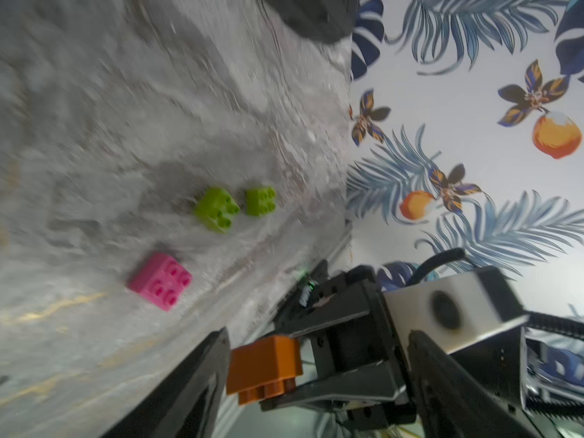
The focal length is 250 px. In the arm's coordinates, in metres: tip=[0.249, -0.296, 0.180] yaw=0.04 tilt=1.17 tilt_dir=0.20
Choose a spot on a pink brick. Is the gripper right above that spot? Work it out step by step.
Pink brick: at (162, 280)
Spot straight below the gripper: (80, 257)
Offset right in the image ≈ 0.038 m
Offset up in the image ≈ -0.036 m
Image right, in the arm's axes = (cos(yaw), sin(yaw)) = (cos(0.04), sin(0.04)) = (0.999, 0.040)
Image up, in the arm's axes = (-sin(yaw), cos(yaw)) = (-0.040, 0.999)
Move = offset right × image right + offset up × image up = 0.038 × (0.999, 0.040) + (-0.036) × (-0.040, 0.999) = (0.039, -0.034) m
Target = tip + move = (0.249, -0.296) + (0.039, -0.034) = (0.288, -0.330) m
Length of the move = √(0.039² + (-0.034)²) = 0.052 m
Lined up (within 0.02 m)? 0.052 ≥ 0.02, so no
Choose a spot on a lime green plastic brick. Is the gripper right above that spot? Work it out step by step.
Lime green plastic brick: at (215, 208)
Spot straight below the gripper: (80, 257)
Offset right in the image ≈ 0.094 m
Offset up in the image ≈ 0.004 m
Image right, in the arm's axes = (cos(yaw), sin(yaw)) = (cos(0.04), sin(0.04)) = (0.999, 0.040)
Image up, in the arm's axes = (-sin(yaw), cos(yaw)) = (-0.040, 0.999)
Move = offset right × image right + offset up × image up = 0.094 × (0.999, 0.040) + 0.004 × (-0.040, 0.999) = (0.094, 0.008) m
Target = tip + move = (0.249, -0.296) + (0.094, 0.008) = (0.343, -0.288) m
Length of the move = √(0.094² + 0.008²) = 0.094 m
Lined up (within 0.02 m)? 0.094 ≥ 0.02, so no
